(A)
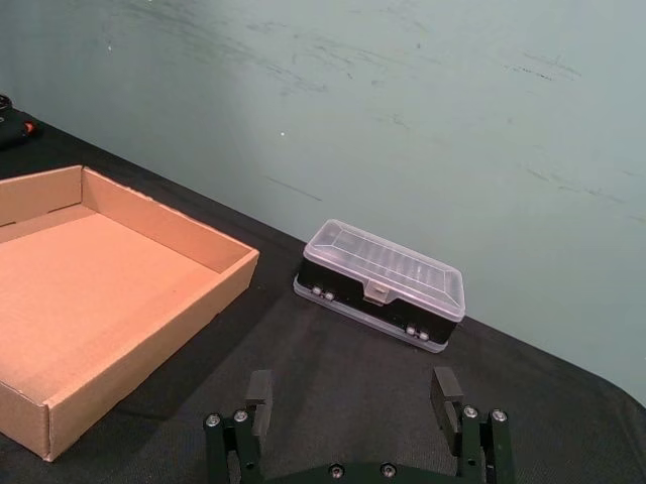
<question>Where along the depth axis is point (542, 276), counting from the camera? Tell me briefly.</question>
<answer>The depth is 64.9 cm.</answer>
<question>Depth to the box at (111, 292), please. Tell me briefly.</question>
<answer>The box at (111, 292) sits about 30.0 cm away.</answer>
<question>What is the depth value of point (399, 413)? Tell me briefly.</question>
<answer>29.1 cm, roughly.</answer>
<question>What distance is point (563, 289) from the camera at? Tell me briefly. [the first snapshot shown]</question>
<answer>About 64.4 cm from the camera.</answer>
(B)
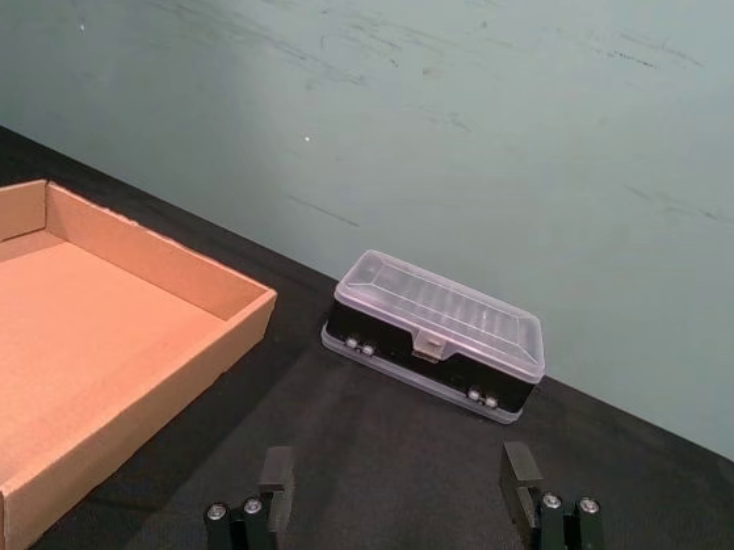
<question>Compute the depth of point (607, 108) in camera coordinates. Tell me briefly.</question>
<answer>58.8 cm from the camera.</answer>
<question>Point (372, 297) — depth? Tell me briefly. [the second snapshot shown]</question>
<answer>It's roughly 36.1 cm from the lens.</answer>
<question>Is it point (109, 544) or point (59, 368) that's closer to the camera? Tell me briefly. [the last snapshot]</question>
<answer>The closer one is point (109, 544).</answer>
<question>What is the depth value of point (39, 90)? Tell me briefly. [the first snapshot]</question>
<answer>It's about 87.9 cm away.</answer>
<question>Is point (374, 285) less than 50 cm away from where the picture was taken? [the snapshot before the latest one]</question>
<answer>Yes.</answer>
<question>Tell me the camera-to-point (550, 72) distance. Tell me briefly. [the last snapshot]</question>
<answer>It's roughly 59.5 cm from the lens.</answer>
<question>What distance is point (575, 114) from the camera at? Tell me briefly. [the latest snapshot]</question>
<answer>60.0 cm.</answer>
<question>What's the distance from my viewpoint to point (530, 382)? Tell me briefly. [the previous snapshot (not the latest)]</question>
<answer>Maybe 37.7 cm.</answer>
